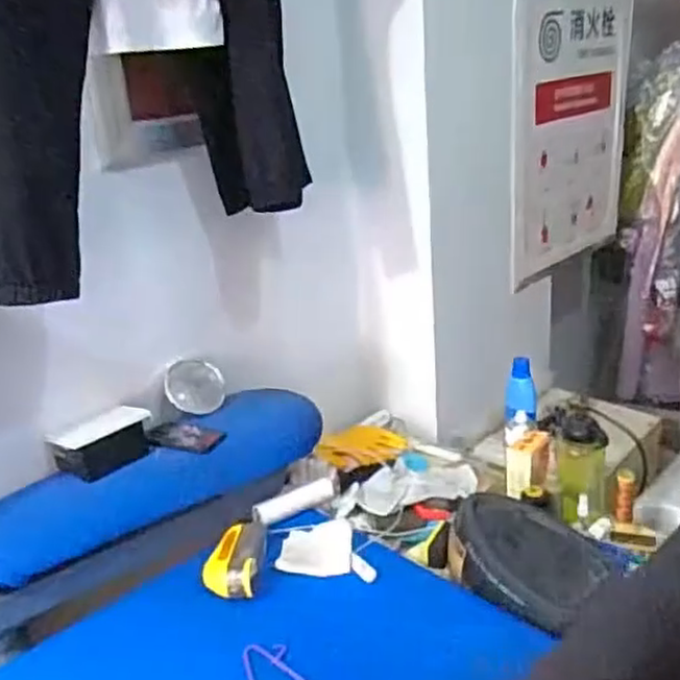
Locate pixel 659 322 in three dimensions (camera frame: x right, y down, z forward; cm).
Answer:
(108.9, -5.9, 247.9)

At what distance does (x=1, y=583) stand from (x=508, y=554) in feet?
2.71

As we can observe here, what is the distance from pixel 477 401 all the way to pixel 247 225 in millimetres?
1103

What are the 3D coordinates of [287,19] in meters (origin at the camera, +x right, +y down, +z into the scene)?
(-0.118, -0.720, 1.635)

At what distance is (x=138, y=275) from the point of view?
1359mm

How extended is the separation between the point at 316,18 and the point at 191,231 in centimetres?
59.0

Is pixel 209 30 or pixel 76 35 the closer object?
pixel 76 35

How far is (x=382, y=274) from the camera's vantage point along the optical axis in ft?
5.67

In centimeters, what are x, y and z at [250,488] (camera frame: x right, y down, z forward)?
(-17.0, 28.4, 139.1)

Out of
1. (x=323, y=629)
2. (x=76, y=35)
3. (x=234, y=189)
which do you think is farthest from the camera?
(x=234, y=189)

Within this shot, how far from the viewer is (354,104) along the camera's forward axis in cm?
164.4

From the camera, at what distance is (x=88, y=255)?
1.27 m

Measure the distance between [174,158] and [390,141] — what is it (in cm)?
50.7

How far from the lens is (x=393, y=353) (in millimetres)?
1788

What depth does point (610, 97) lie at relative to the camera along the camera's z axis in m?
2.17

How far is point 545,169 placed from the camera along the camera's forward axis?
6.432 feet

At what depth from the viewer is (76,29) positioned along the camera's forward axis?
3.246 feet

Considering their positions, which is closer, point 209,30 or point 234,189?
point 209,30

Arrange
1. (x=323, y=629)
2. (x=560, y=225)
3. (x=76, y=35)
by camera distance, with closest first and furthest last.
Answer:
(x=76, y=35) < (x=323, y=629) < (x=560, y=225)

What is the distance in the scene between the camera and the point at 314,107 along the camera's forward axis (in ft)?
5.57

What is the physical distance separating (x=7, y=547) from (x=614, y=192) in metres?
2.07

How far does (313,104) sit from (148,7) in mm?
643

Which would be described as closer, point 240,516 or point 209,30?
point 209,30
